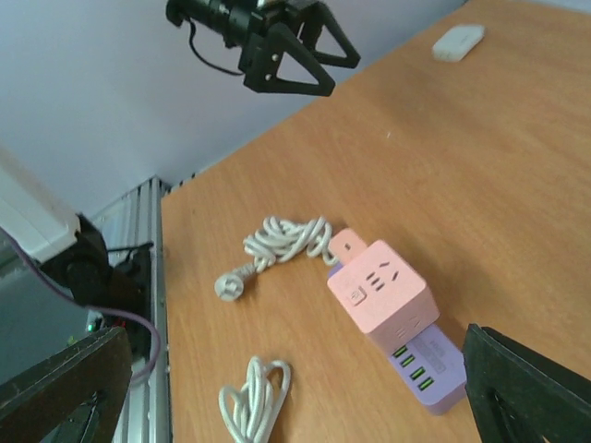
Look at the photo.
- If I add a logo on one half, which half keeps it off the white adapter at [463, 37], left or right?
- left
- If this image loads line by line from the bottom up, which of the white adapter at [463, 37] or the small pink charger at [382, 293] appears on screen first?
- the small pink charger
